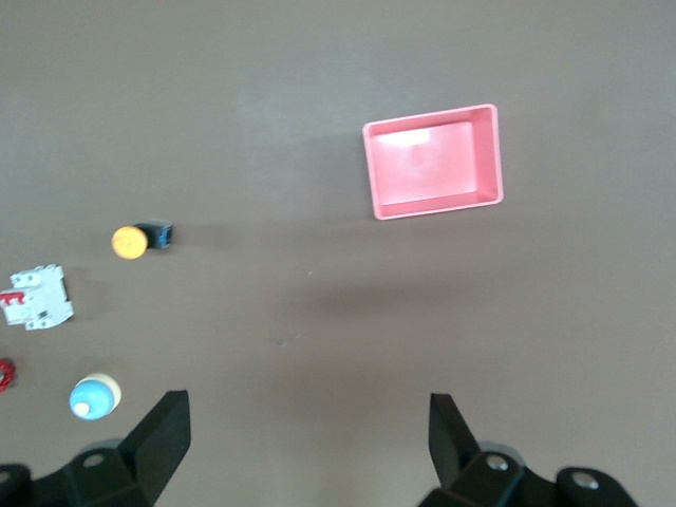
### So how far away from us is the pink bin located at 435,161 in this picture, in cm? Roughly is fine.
52cm

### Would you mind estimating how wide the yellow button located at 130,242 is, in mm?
44mm

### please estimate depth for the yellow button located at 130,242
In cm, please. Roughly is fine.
48cm

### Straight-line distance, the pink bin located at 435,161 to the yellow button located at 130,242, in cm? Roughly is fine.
39cm

